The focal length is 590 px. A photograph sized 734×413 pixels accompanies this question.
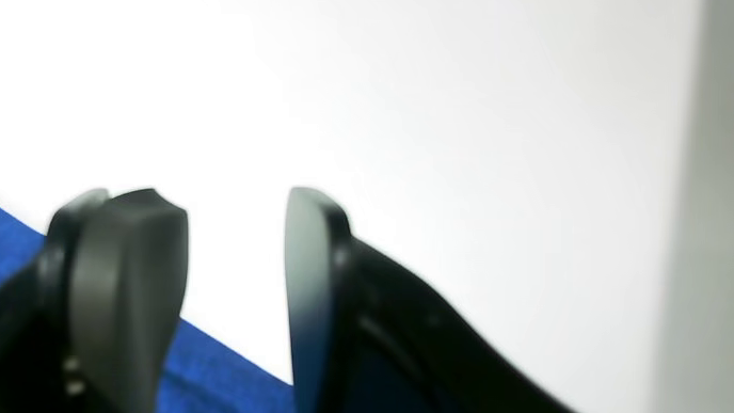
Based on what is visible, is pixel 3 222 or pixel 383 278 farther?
pixel 3 222

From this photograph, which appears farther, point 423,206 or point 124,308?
point 423,206

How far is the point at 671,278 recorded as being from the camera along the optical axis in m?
0.231

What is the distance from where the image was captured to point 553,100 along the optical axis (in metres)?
0.266

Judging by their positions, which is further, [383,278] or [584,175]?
[584,175]

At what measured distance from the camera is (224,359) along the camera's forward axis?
23.7cm

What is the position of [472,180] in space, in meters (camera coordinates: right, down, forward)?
(0.041, -0.010, 0.256)

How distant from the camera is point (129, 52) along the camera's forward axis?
1.034ft

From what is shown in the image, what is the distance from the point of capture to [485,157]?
0.260 m

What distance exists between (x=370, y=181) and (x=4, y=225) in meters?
0.194

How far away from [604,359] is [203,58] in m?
0.229

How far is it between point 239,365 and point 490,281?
0.105 meters

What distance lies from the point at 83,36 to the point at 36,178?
91 mm

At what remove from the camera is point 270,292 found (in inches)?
9.77

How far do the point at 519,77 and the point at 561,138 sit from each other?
0.034m

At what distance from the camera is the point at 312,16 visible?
0.996 ft

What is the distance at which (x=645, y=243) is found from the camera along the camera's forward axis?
0.237 meters

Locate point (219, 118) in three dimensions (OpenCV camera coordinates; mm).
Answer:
(-74, -44, 288)

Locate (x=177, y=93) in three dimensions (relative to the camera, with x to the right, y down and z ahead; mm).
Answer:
(-99, -59, 298)

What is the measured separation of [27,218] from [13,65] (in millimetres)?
107

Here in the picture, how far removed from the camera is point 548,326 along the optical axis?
22.9 cm
